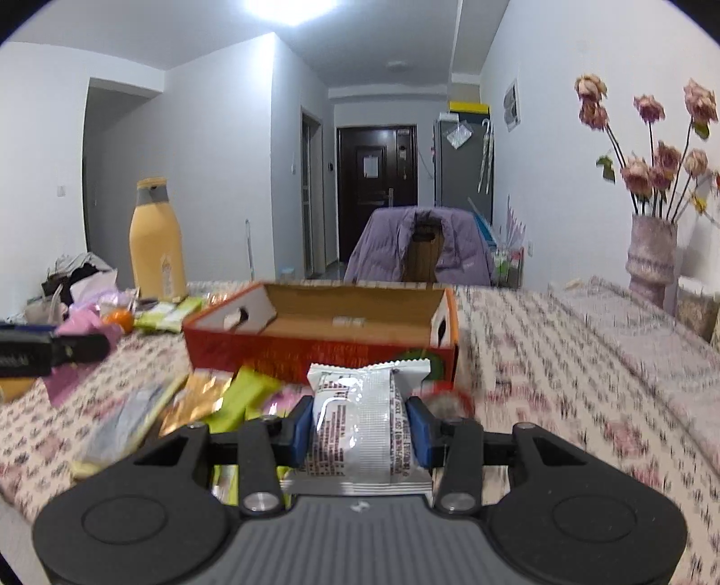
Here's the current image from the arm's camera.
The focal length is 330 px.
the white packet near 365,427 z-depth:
11.4 cm
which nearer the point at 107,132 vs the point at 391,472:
the point at 391,472
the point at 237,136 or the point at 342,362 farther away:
the point at 237,136
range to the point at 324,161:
405.3 cm
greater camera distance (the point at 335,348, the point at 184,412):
the point at 335,348
